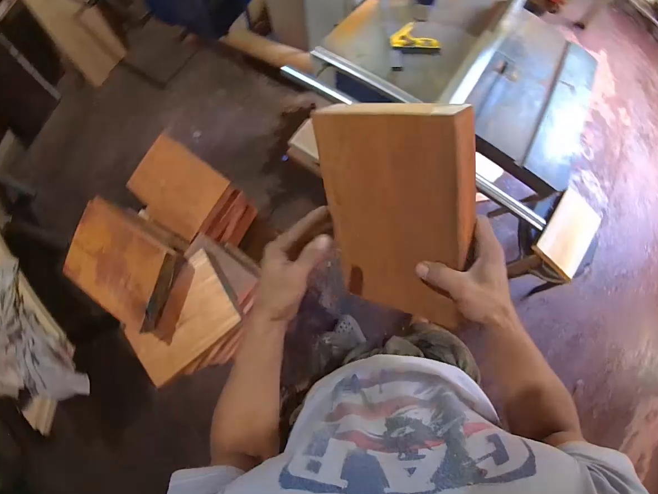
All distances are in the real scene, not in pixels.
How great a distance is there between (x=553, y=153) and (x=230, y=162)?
4.550 feet

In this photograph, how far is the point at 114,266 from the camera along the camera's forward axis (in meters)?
0.63

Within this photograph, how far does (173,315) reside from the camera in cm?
70.2

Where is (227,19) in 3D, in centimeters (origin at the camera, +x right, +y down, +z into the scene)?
(-56.1, -114.0, 143.0)

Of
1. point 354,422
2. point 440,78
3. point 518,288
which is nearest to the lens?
point 354,422

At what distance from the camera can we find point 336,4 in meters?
0.67

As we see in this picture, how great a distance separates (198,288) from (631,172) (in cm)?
225.2

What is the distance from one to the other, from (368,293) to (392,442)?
0.793 ft

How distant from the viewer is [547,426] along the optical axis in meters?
0.32

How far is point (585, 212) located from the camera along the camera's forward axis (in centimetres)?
92.6

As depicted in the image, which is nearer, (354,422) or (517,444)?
(517,444)

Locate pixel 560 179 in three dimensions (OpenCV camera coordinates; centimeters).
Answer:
(47.5, -13.0, 58.2)

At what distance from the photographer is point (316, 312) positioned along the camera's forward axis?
1384 mm

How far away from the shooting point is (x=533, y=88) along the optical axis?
1.966ft

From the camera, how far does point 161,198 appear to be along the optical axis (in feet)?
2.60

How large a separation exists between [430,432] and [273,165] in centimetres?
145.0

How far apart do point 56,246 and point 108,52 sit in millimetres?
1338

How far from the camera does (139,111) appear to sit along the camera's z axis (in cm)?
163.8

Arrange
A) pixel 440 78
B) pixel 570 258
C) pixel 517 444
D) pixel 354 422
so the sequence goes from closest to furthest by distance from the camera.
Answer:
pixel 517 444, pixel 354 422, pixel 440 78, pixel 570 258

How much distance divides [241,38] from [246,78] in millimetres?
221

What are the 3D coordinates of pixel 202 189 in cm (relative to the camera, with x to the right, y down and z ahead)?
(-30.0, -12.9, 76.2)
